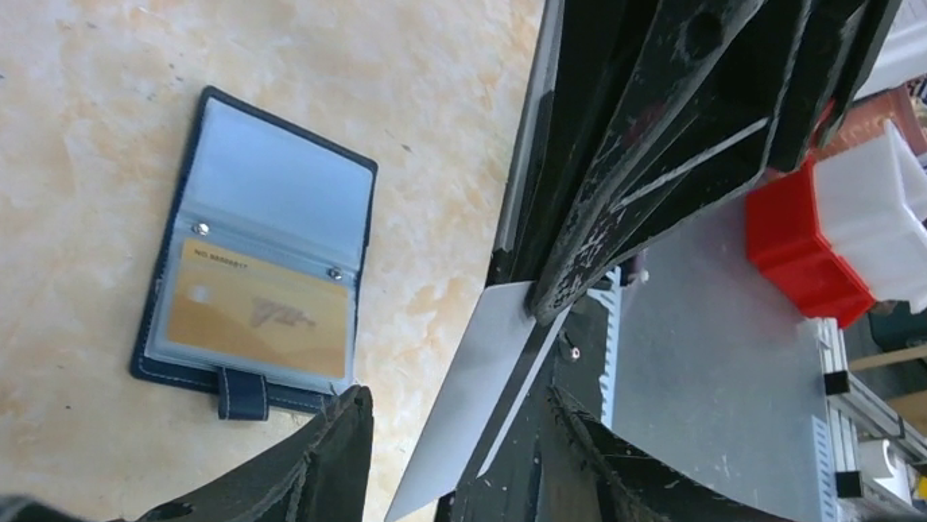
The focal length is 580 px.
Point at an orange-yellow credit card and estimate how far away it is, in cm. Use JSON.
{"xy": [256, 310], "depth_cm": 27.7}
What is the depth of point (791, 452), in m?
0.61
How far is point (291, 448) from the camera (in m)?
0.10
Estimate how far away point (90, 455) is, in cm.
23.1
